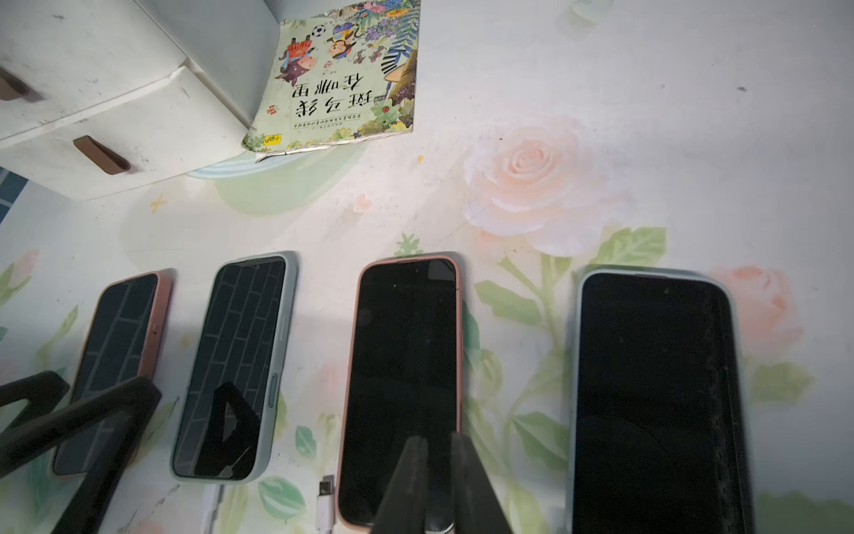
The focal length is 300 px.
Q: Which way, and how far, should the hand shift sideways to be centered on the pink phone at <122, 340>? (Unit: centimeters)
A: For the pink phone at <122, 340>: 26.0 centimeters left.
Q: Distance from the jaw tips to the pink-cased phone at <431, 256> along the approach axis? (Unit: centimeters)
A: 13.0 centimeters ahead.
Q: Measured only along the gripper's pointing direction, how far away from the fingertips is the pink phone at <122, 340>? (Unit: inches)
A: Approx. 5.4 inches.
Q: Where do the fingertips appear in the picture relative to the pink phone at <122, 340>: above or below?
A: The fingertips appear below the pink phone at <122, 340> in the picture.
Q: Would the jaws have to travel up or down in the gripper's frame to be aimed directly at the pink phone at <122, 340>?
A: Shift down.
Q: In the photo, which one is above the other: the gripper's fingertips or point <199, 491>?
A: The gripper's fingertips appear above point <199, 491> in the photo.
